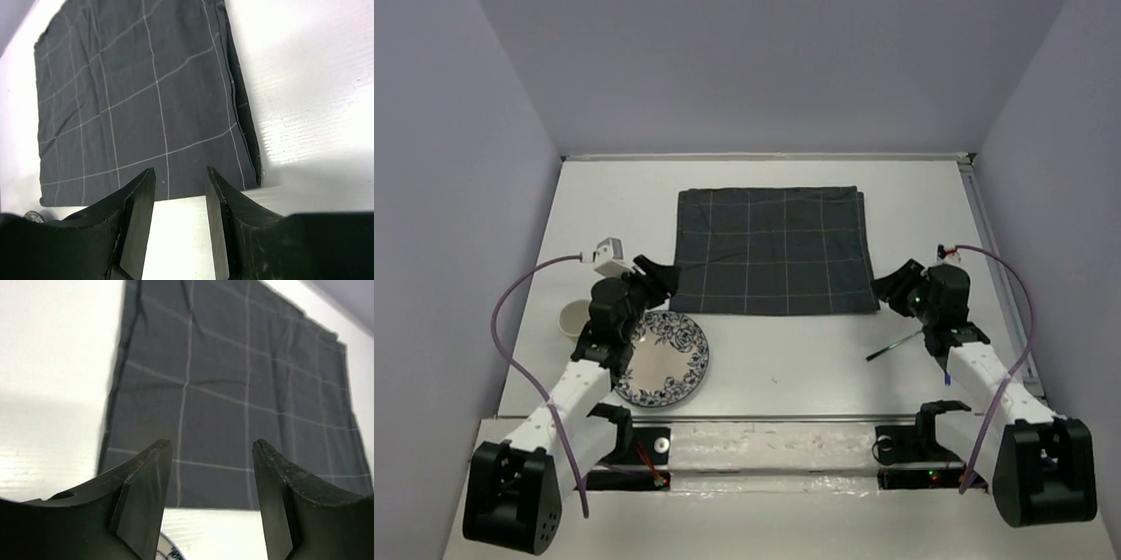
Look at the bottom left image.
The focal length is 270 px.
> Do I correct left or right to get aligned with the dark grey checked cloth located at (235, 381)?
Right
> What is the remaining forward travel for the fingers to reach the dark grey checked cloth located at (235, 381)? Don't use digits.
Eighteen centimetres
